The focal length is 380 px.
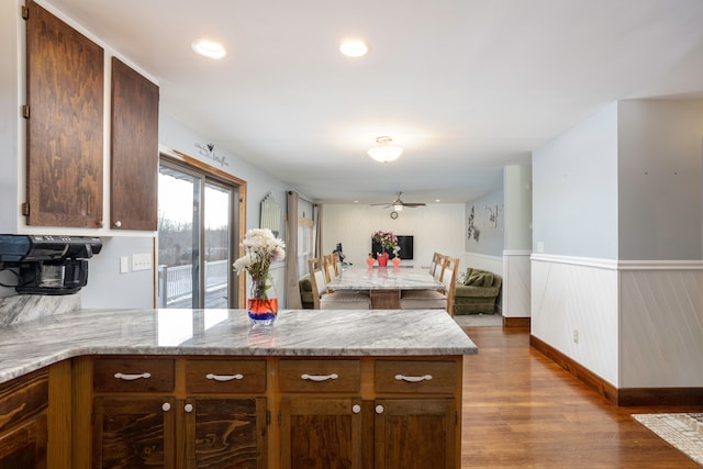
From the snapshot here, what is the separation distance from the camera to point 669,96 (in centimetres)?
272

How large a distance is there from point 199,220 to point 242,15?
8.09ft

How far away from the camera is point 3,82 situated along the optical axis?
4.67 feet

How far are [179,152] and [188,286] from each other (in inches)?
50.6

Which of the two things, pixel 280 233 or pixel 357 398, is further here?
pixel 280 233

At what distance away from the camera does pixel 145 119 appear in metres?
2.14

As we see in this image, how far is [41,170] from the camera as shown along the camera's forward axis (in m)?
1.51

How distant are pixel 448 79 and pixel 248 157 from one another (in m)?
2.99

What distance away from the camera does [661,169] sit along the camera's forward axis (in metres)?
2.83

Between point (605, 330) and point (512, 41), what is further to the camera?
point (605, 330)

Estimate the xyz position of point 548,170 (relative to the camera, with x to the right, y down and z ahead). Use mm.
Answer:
(2082, -673, 4004)

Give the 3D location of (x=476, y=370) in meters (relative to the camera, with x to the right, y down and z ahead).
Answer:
(1.17, 1.28, 3.56)

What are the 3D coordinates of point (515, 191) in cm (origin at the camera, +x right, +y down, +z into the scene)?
(226, -59, 522)

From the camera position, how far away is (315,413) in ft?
4.88

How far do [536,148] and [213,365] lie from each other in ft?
13.2

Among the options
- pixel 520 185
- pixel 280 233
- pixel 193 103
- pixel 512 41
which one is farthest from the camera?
pixel 280 233

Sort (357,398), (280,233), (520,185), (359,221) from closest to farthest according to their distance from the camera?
1. (357,398)
2. (520,185)
3. (280,233)
4. (359,221)

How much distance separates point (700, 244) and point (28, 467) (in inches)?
159

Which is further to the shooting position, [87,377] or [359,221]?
[359,221]

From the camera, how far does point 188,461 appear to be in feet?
4.91

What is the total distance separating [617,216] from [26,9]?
360 centimetres

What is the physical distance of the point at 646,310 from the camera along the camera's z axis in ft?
9.26

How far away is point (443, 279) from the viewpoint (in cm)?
445
